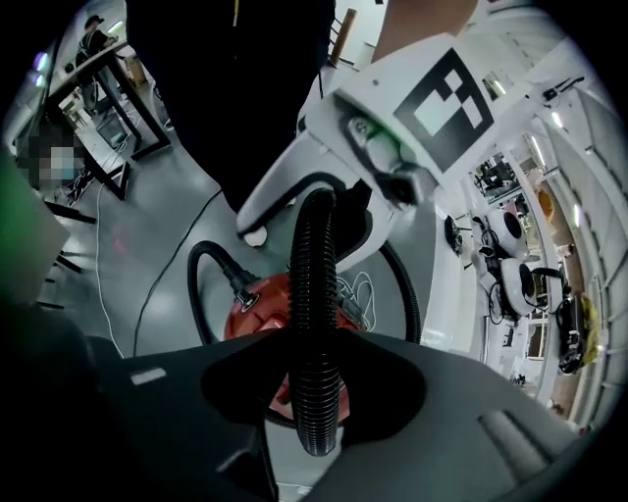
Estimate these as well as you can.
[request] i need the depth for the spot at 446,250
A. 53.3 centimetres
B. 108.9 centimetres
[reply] B. 108.9 centimetres
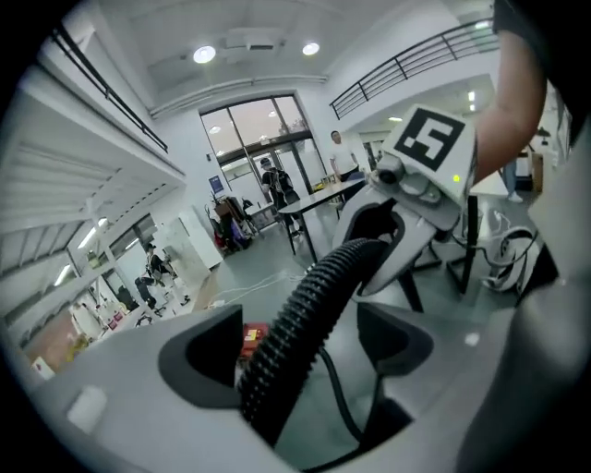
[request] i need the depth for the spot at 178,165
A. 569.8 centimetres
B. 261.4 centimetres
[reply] B. 261.4 centimetres
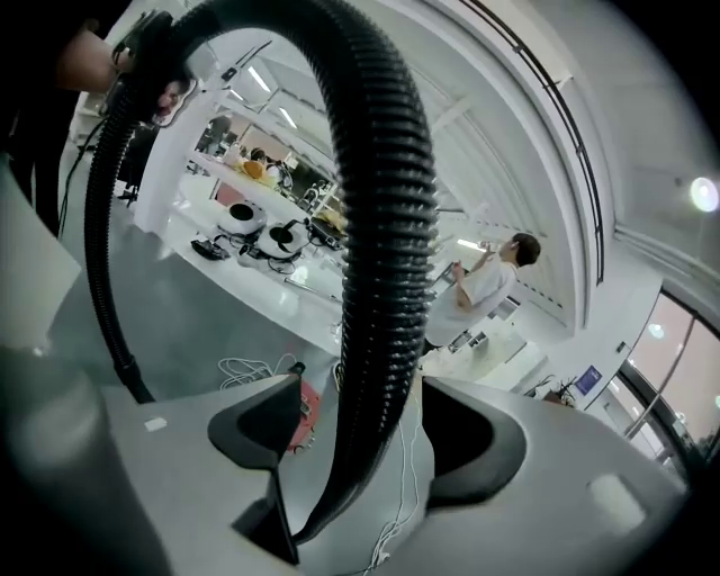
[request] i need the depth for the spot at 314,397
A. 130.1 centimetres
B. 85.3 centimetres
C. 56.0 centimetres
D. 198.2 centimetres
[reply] C. 56.0 centimetres
